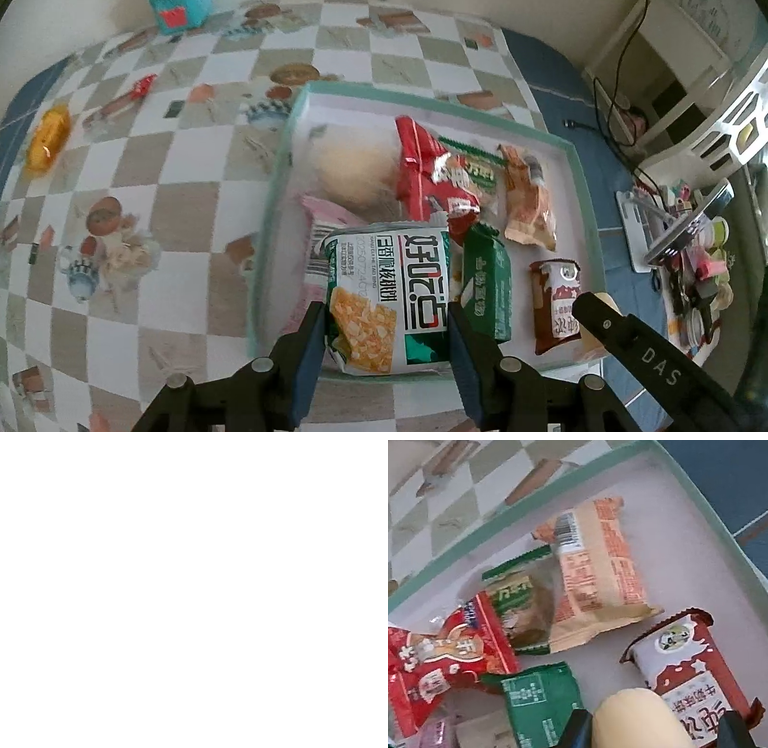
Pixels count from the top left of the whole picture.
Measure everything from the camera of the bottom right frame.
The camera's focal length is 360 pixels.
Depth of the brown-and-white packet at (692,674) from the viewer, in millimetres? 159 mm
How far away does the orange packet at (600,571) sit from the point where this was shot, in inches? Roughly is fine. 8 in
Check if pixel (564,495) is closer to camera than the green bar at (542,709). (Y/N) N
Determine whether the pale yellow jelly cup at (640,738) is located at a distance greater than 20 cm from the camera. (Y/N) N
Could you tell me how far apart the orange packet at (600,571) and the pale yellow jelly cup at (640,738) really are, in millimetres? 117 mm
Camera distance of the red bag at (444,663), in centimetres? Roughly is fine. 18 cm
